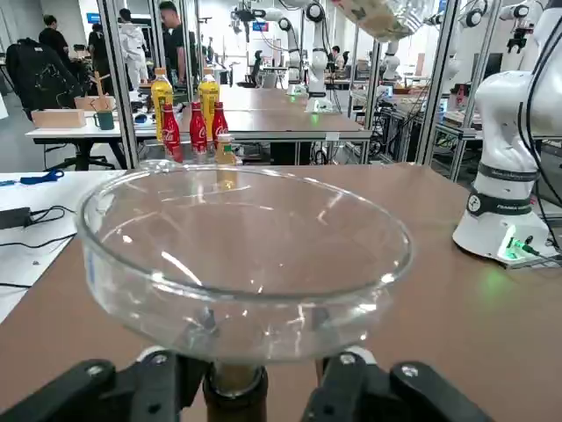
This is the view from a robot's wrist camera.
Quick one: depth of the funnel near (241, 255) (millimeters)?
Approximately 196 millimeters
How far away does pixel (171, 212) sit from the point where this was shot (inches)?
Approximately 7.3 inches
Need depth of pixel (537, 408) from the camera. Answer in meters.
Approximately 0.453 meters
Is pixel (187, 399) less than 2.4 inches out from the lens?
No
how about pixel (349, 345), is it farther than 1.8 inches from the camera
Yes
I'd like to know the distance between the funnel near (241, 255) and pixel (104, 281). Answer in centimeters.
Approximately 9.7 centimeters
